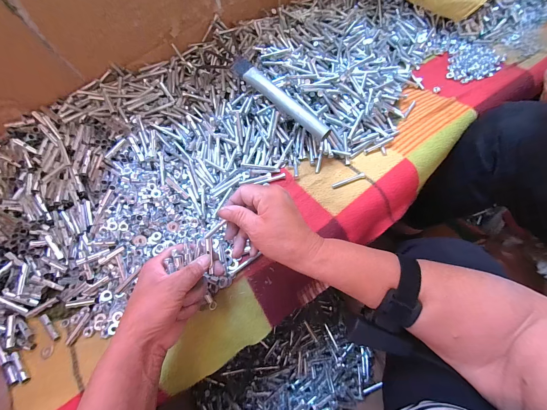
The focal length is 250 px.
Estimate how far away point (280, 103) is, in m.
0.41
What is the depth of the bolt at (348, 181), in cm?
42.7
